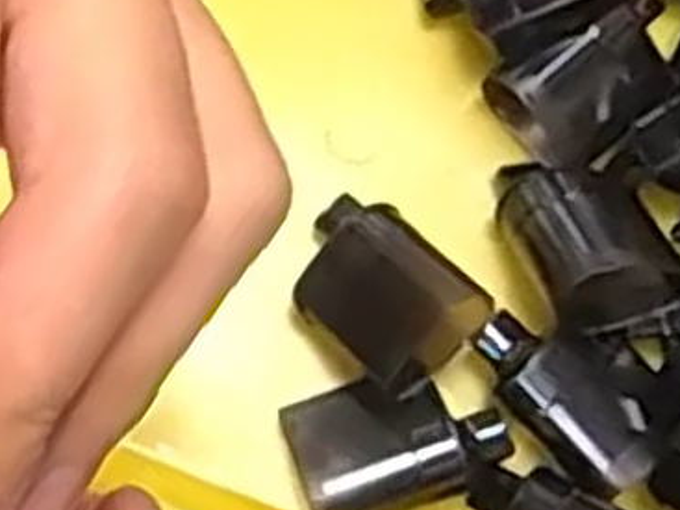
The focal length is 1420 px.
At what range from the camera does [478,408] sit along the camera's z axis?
0.388 metres

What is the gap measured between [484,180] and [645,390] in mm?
74

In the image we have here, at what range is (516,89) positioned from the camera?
0.398 metres

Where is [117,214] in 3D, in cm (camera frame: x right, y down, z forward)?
(-2.2, -0.4, 14.0)

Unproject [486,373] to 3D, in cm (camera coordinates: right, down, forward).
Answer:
(3.9, 3.2, 38.8)

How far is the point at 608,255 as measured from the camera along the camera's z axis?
0.377m

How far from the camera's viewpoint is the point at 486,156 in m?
0.418

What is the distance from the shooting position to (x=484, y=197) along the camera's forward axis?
1.357 feet

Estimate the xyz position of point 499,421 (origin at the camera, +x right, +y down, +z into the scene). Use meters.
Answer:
(0.042, 0.044, 0.382)

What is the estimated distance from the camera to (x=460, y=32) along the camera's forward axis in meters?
0.424

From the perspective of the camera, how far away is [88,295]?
140 mm

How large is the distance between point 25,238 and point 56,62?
1.9cm

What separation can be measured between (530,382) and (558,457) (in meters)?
0.021

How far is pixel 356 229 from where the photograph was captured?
15.34 inches

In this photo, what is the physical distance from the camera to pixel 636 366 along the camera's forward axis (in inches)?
15.66

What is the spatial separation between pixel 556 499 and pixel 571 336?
0.043 m
